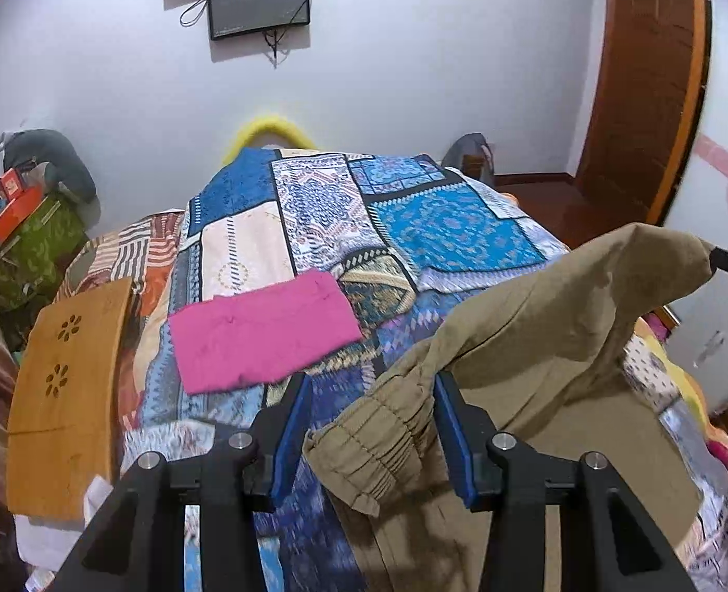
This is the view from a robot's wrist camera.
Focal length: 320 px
is there a pink folded cloth here
Format: JSON
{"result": true}

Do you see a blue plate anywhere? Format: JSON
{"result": false}

how far away is the spot at (331, 55) from the camera in this shot
I need it in cm. Format: JSON
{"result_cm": 109.5}

Estimate, in the real 3D scene, the distance from the spot at (381, 255) to the spot at (446, 51). I need it in cm. Format: JSON
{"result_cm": 139.0}

How far from the camera would you say the bed at (318, 214) is? I need it in cm. Format: JSON
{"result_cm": 58.3}

